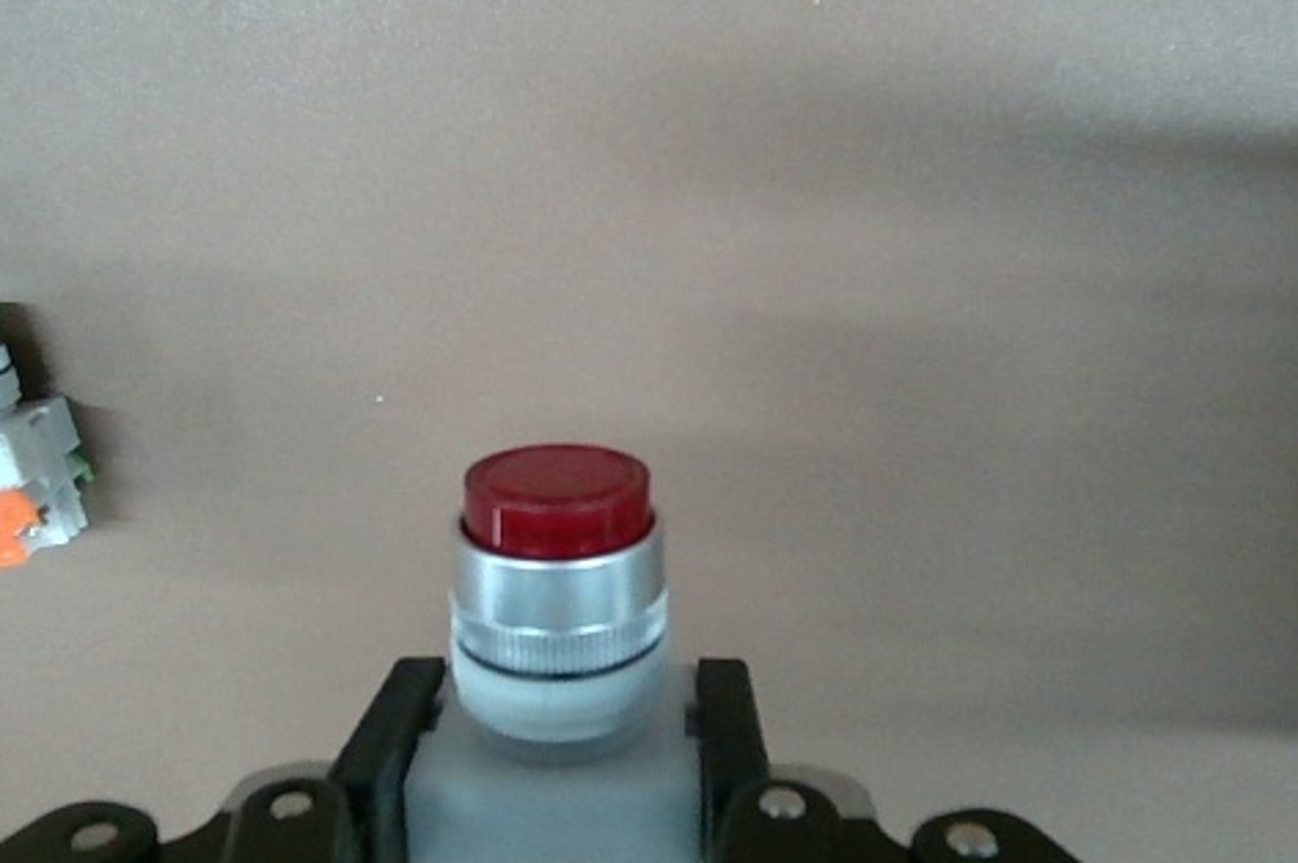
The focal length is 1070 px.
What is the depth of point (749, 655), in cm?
30.3
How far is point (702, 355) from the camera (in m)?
0.277
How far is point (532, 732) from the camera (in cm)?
13.0
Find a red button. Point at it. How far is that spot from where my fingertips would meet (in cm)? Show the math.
Where the fingertips would meet: pixel (566, 755), depth: about 16.4 cm
Red button: pixel (543, 504), depth: about 12.7 cm
Forward = object depth - fingertip depth = 12.7 - 16.4 = -3.7 cm
Right of the fingertips: about 0.0 cm
Down from the fingertips: about -4.4 cm
Straight-line distance = sqrt(forward^2 + right^2 + down^2) = sqrt((-3.7)^2 + 0.0^2 + (-4.4)^2) = 5.7 cm
